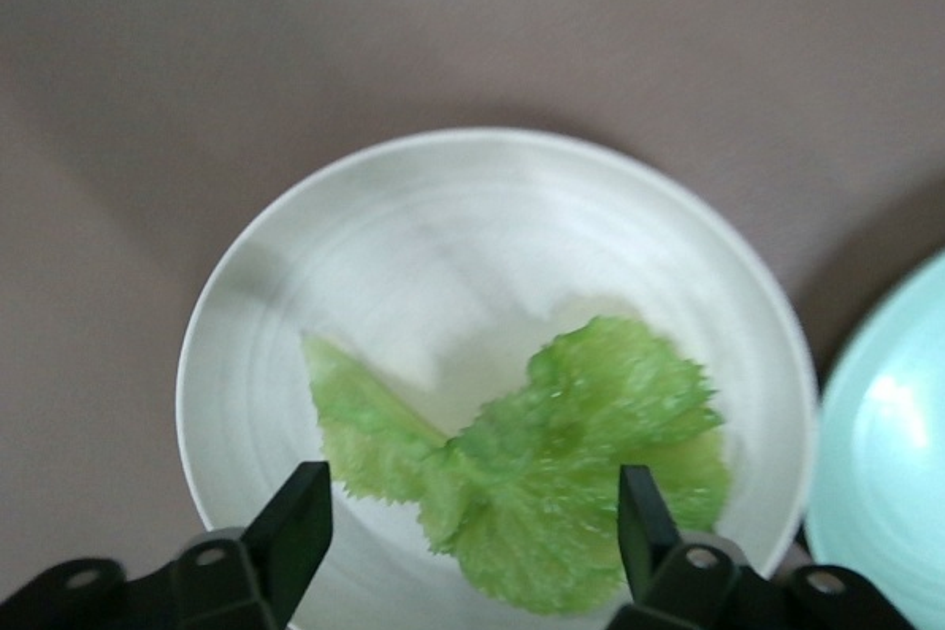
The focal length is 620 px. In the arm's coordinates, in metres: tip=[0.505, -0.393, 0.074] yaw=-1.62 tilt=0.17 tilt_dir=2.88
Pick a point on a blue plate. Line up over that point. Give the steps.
Blue plate: pixel (914, 476)
Where the gripper would land: (491, 396)
Error right in the image: about 0.158 m
Error up in the image: about -0.030 m
Image right, in the arm's axes = (cos(yaw), sin(yaw)) = (cos(-1.62), sin(-1.62)) = (-0.049, -0.999)
Image up, in the arm's axes = (-sin(yaw), cos(yaw)) = (0.999, -0.049)
Move = error right * image right + error up * image up = 0.158 * (-0.049, -0.999) + (-0.030) * (0.999, -0.049) = (-0.038, -0.156) m
Goal = tip + move = (0.505, -0.393) + (-0.038, -0.156) = (0.467, -0.549) m
Length of the move = sqrt((-0.038)^2 + (-0.156)^2) = 0.161 m
Lined up before moving (within 0.02 m)? 0.161 >= 0.02, so no
